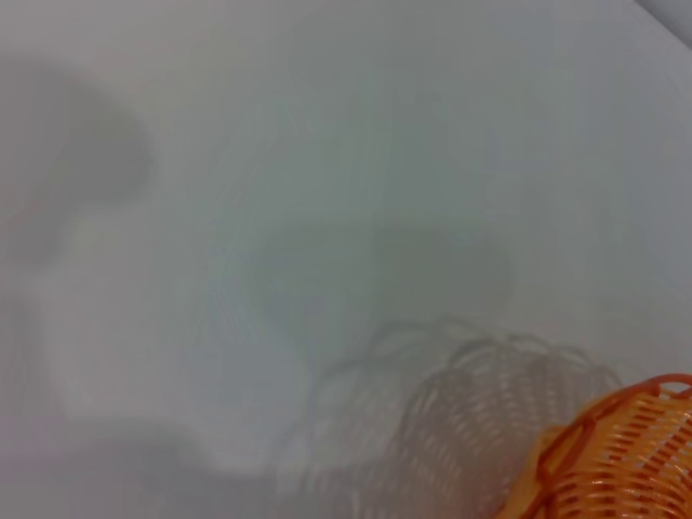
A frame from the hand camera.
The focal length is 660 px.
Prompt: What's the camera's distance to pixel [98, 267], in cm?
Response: 17.2

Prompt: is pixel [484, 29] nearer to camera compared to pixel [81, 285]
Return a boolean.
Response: False

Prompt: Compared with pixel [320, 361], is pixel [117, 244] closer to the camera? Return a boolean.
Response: True

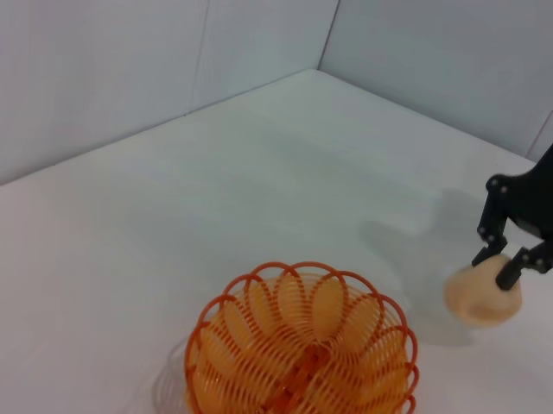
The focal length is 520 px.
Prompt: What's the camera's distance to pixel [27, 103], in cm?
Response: 44.0

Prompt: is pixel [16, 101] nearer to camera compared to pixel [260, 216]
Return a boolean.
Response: True

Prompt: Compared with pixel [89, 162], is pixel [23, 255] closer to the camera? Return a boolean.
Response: True

